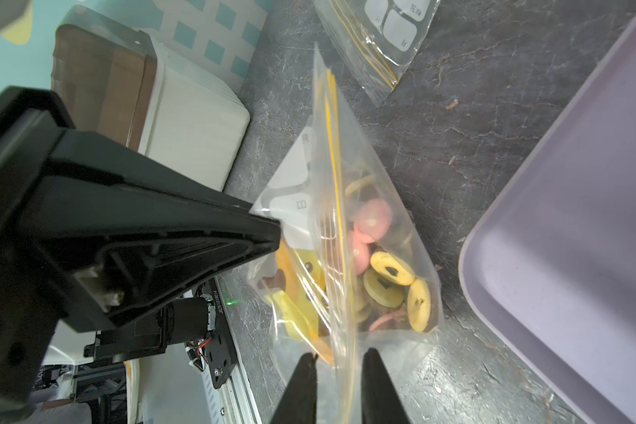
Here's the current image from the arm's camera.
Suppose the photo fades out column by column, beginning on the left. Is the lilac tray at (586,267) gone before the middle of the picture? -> no
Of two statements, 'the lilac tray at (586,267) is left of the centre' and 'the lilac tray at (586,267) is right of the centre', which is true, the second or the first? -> the second
